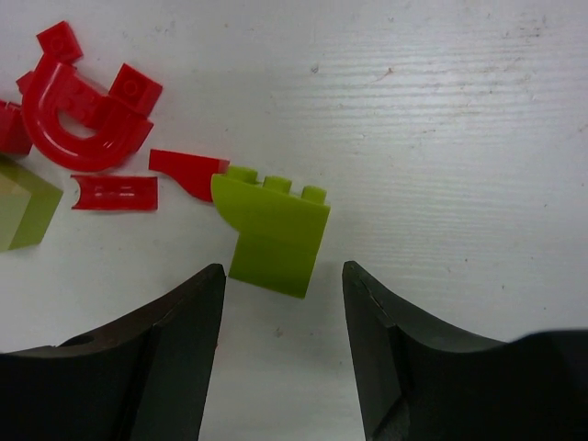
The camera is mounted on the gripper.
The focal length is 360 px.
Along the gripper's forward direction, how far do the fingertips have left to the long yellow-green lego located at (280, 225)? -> Approximately 0.009 m
